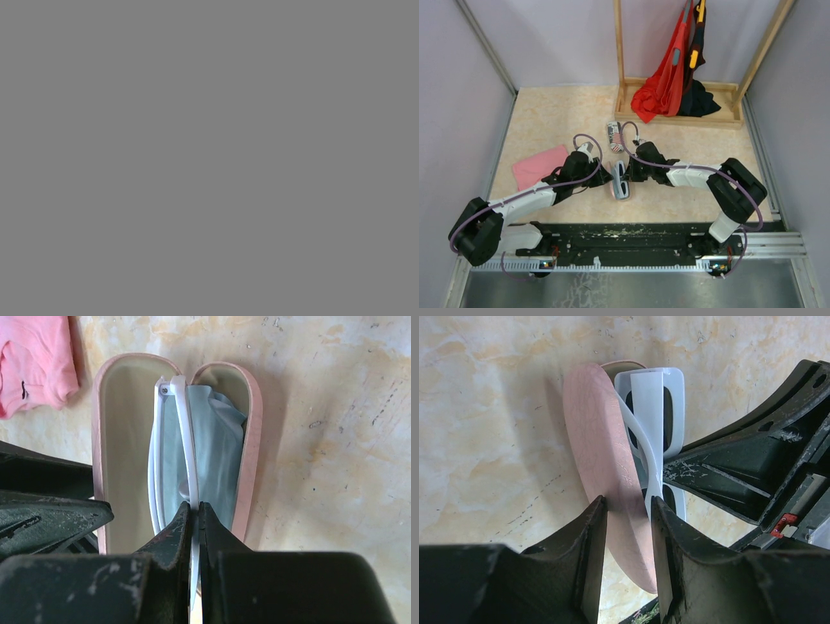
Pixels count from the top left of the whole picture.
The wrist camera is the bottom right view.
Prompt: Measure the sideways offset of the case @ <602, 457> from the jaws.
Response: 1.5 centimetres to the left.

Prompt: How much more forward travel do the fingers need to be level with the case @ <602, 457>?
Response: 1.2 centimetres.

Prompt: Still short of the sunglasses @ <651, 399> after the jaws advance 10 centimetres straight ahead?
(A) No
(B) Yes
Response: (A) No

